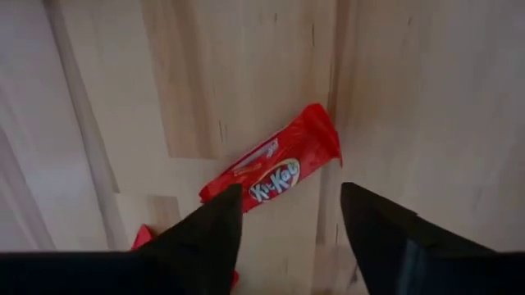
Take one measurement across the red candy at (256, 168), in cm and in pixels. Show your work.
Physical size ≈ 8.3 cm
Edges: (201, 196), (335, 129)
Size in the image = √((335 − 201)² + (196 − 129)²) = 150 px
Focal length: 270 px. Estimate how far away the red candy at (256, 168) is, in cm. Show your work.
Distance from the camera = focal length × physical size / size in the image = 270 × 8.3 / 150 = 14.9 cm
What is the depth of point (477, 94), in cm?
12.6
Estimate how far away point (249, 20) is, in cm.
12.6
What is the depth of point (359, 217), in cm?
8.7
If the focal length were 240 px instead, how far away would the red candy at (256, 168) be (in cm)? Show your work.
Distance from the camera = focal length × physical size / size in the image = 240 × 8.3 / 150 = 13.3 cm
